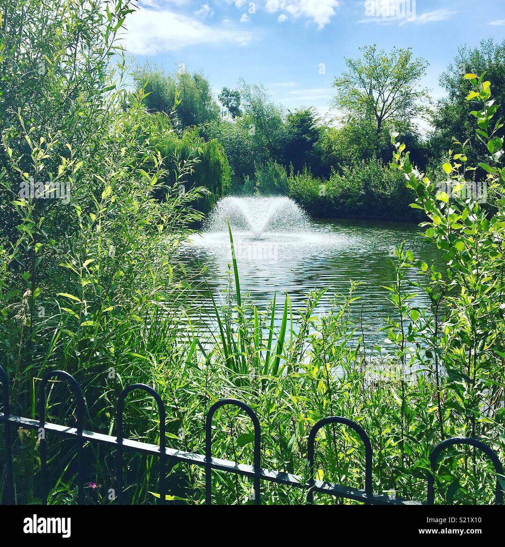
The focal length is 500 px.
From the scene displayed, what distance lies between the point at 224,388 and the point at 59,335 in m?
0.79

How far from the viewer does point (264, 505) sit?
1.67 metres

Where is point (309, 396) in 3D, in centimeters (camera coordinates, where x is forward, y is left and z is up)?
(214, -24, -52)

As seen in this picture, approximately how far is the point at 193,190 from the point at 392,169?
2889 cm

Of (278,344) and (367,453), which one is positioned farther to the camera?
(278,344)

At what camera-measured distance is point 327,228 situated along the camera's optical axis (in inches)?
925

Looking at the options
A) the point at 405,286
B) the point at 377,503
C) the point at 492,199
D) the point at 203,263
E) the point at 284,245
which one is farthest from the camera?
the point at 284,245

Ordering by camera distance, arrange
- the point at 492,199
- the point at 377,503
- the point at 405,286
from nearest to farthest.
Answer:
the point at 377,503 → the point at 492,199 → the point at 405,286

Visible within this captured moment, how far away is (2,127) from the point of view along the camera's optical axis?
250 centimetres

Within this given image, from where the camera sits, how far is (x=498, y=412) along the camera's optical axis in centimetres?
159

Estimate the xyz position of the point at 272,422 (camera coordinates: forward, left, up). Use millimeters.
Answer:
(2055, -81, -607)

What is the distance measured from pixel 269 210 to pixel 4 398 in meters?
24.1

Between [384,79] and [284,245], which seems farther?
[384,79]

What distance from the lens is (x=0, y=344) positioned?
2.25 meters

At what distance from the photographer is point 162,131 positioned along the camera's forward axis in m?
2.83

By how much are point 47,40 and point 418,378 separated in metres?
2.45

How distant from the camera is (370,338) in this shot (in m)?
6.42

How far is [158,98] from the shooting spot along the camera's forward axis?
32062 millimetres

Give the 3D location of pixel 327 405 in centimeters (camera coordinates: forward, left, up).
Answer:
(201, -30, -53)

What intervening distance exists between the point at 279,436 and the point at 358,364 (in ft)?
3.41

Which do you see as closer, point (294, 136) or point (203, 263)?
point (203, 263)

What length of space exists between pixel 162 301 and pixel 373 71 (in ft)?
128

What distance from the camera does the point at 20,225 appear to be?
198cm
